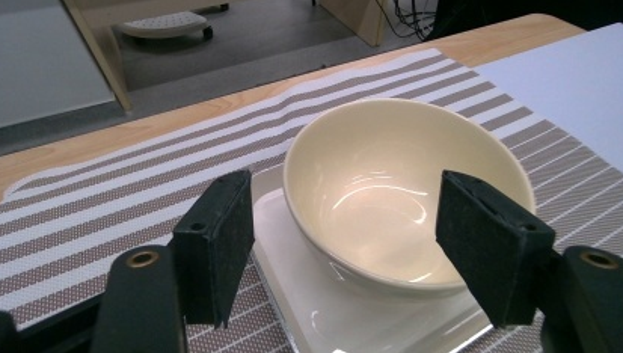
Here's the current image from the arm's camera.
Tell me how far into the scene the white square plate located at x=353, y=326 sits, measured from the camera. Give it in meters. 0.18
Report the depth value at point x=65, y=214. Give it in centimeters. 23
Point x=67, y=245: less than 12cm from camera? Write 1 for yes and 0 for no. 0
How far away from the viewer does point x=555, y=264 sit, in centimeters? 7
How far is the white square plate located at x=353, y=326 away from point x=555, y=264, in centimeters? 13
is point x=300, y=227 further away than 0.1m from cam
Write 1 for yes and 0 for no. 1
